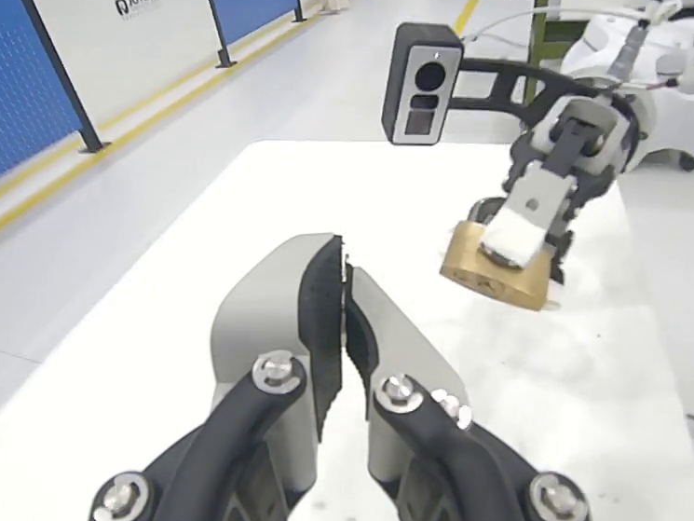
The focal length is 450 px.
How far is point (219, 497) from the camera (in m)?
0.069
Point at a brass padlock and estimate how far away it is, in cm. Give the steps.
Location: (465, 264)
Edge pixels: (448, 247), (549, 282)
Apparent size = sqrt((549 - 448)^2 + (282 - 247)^2) = 107 px
Physical size ≈ 4.8 cm
Distance from the camera = focal length * physical size / apparent size = 450 * 4.8 / 107 = 20.2 cm
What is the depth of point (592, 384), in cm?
37.0
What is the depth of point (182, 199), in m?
1.932
